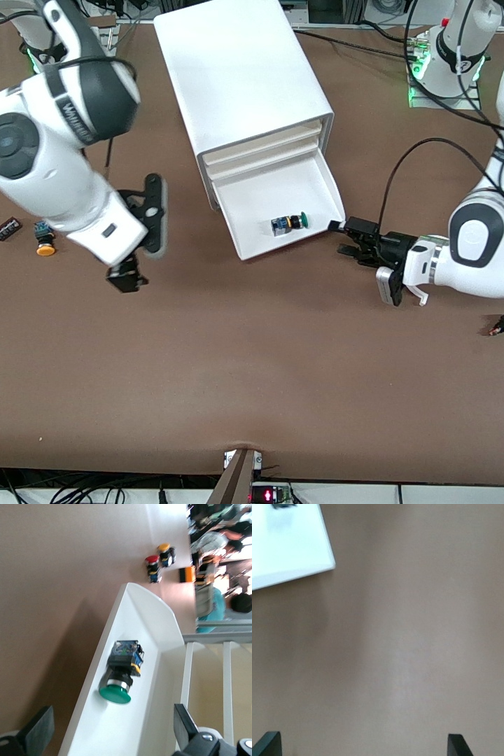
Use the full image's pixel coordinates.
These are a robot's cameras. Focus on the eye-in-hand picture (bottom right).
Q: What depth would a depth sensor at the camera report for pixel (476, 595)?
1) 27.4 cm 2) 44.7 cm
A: 2
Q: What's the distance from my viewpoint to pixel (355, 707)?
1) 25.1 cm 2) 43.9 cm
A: 2
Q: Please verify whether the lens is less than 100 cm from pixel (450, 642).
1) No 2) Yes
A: 2
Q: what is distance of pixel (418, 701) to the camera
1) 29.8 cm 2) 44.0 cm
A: 2
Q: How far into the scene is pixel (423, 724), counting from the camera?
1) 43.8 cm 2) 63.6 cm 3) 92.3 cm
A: 1
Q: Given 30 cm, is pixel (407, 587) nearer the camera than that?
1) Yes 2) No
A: 2
